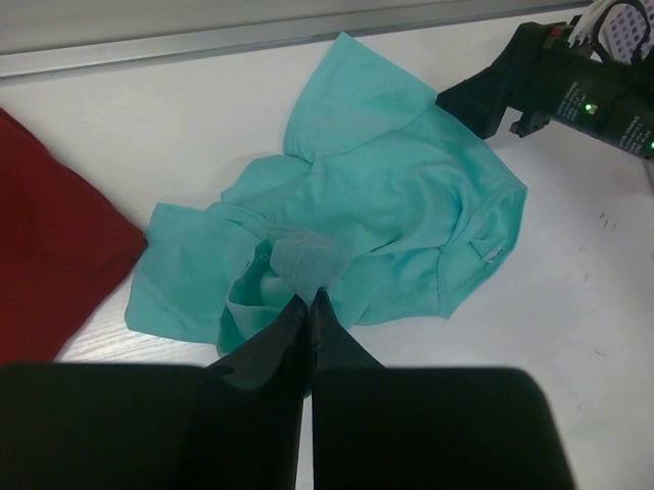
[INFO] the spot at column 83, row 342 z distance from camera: 36.5 cm
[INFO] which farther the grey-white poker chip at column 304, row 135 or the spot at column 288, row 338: no grey-white poker chip in this image
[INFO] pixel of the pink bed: not found
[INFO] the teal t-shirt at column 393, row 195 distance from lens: 44.0 cm
